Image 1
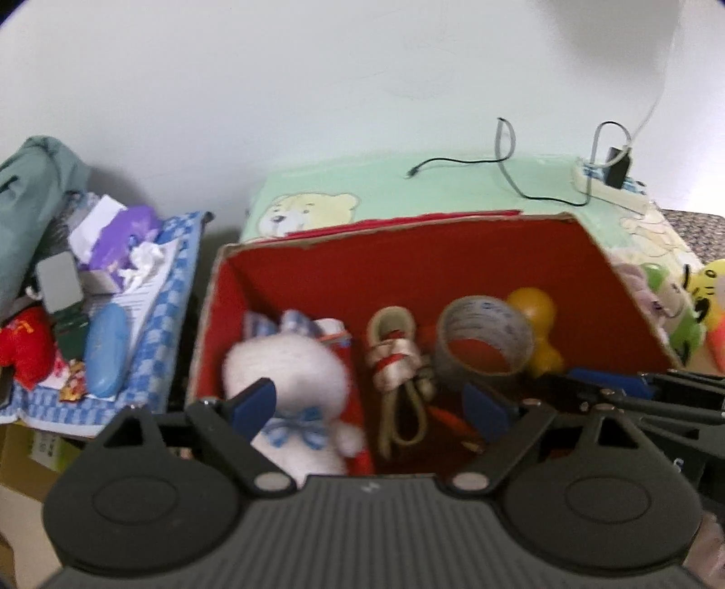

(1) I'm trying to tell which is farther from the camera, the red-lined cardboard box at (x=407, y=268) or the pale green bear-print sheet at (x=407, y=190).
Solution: The pale green bear-print sheet.
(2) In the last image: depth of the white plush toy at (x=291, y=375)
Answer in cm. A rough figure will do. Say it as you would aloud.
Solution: Eighteen centimetres.
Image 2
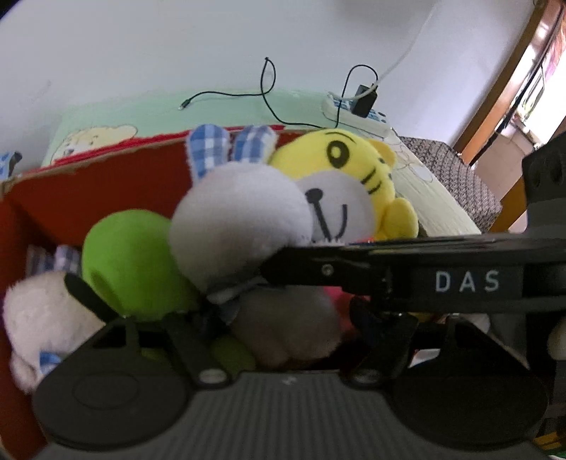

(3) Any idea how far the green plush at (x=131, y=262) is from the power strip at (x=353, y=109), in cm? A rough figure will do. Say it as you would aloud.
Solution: Fifty-five centimetres.
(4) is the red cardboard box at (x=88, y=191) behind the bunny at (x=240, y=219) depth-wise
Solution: Yes.
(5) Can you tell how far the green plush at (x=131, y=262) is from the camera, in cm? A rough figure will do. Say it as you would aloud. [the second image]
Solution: Eleven centimetres.
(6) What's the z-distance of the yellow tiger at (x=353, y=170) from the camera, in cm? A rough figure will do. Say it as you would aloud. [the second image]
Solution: Seventeen centimetres.
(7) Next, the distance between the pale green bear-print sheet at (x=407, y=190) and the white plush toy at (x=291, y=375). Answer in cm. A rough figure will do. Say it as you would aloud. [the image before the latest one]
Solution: Forty centimetres.
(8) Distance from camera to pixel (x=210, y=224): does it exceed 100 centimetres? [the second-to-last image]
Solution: No.
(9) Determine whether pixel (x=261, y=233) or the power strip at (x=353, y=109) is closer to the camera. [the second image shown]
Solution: Pixel (x=261, y=233).
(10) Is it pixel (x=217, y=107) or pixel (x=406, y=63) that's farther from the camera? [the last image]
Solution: Pixel (x=406, y=63).
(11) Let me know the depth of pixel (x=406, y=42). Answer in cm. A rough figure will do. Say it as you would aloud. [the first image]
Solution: Forty-two centimetres.
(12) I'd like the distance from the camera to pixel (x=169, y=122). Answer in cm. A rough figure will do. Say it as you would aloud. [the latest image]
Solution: Thirty-eight centimetres.
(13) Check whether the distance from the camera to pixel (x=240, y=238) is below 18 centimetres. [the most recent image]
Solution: Yes.
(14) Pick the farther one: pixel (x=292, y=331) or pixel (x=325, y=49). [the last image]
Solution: Pixel (x=325, y=49).
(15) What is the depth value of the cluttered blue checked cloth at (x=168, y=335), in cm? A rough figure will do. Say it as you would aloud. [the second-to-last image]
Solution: Thirty-seven centimetres.
